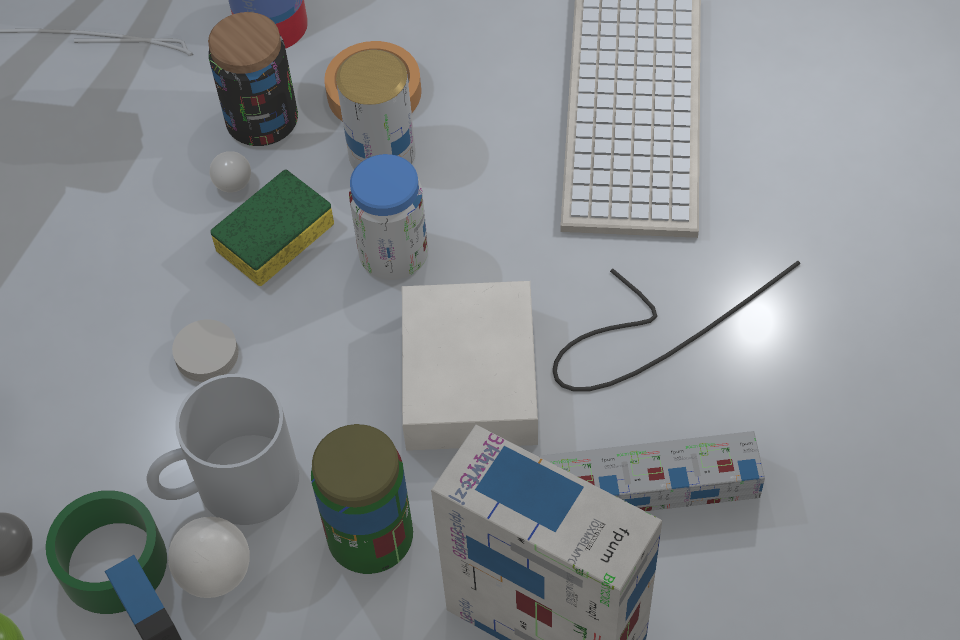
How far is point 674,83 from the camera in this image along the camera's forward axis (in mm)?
1655

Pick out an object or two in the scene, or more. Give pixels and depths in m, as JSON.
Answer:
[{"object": "can", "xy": [375, 106], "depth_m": 1.523}]

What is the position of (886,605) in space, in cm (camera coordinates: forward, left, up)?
(136.6, -33.5, -23.5)

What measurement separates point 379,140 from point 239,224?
0.15m

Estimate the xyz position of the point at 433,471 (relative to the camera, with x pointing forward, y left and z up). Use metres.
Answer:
(1.447, 0.041, -0.132)

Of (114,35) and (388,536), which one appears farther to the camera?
(114,35)

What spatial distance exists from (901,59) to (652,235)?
0.34 metres

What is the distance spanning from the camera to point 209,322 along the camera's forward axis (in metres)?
1.52

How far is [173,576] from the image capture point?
53.54 inches

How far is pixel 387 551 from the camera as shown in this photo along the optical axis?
53.73 inches

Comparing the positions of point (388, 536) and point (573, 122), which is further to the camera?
point (573, 122)

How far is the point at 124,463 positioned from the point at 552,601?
0.44 meters

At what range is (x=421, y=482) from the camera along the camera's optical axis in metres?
1.44

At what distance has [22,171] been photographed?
164.1 centimetres

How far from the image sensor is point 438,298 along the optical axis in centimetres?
148.7

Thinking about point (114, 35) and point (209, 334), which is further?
point (114, 35)

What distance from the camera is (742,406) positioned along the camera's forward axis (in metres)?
1.47

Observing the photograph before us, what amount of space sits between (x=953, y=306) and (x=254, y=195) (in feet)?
2.16
